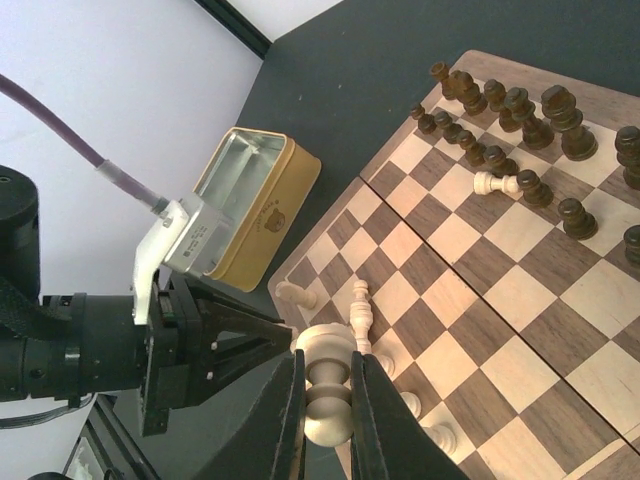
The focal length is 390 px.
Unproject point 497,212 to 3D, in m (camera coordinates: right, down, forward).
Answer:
(0.118, -0.019, 0.253)

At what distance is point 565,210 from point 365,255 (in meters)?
0.15

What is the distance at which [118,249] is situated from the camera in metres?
0.67

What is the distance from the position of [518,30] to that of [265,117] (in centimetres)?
39.7

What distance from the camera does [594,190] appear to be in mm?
217

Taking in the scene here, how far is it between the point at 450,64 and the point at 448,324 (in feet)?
0.87

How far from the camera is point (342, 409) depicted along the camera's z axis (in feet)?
0.28

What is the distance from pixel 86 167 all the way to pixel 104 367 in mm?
521

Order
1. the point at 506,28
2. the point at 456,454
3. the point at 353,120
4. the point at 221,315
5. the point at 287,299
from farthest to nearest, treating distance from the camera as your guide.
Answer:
1. the point at 353,120
2. the point at 506,28
3. the point at 287,299
4. the point at 221,315
5. the point at 456,454

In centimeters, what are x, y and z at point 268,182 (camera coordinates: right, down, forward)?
(-5.1, -6.3, 42.4)

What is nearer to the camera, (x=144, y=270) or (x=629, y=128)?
(x=629, y=128)

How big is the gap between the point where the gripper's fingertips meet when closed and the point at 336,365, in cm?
0.5

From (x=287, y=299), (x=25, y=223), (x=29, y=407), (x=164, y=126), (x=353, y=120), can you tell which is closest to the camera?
(x=25, y=223)

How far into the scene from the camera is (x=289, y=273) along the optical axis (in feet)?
1.25

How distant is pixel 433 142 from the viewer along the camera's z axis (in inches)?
12.52

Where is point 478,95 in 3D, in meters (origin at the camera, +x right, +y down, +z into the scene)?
(0.120, -0.107, 0.286)

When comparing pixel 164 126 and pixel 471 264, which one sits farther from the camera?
pixel 164 126

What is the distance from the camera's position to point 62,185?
607mm

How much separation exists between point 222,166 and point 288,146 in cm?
18.9

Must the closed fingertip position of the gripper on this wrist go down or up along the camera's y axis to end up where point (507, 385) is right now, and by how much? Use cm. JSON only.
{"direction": "down", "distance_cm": 4.4}

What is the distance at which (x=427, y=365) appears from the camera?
0.24m

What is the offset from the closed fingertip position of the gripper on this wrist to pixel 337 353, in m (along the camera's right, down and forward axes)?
(0.003, -0.004, 0.005)

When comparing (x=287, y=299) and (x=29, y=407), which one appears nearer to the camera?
(x=287, y=299)

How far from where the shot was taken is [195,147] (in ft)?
2.44

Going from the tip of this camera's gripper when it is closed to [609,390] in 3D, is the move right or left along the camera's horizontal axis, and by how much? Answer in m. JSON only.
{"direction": "right", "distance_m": 0.132}

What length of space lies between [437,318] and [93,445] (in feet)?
1.94

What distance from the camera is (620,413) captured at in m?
0.17
